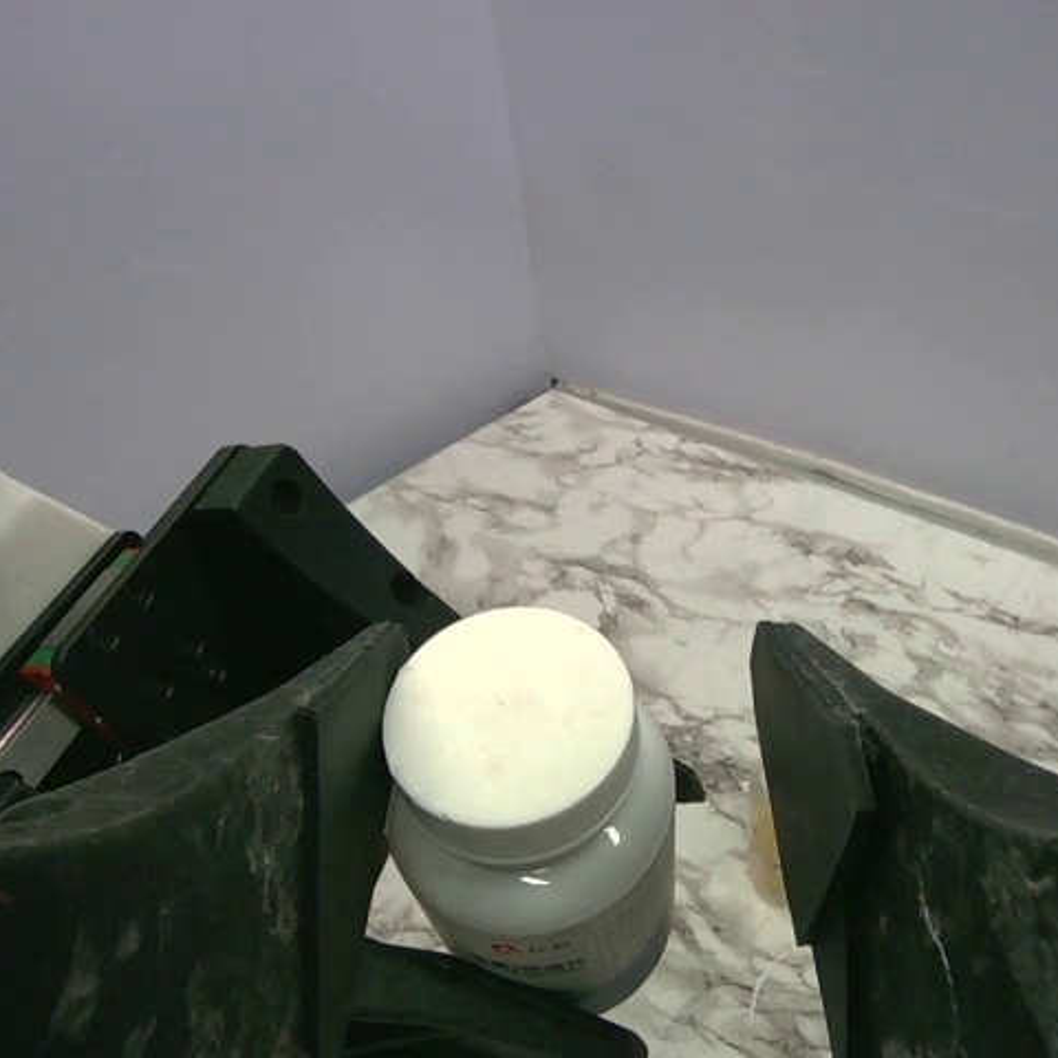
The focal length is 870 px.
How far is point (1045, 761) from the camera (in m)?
0.50
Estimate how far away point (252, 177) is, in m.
0.67
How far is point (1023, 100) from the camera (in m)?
0.54
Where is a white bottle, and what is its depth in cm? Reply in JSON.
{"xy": [530, 765], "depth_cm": 12.6}
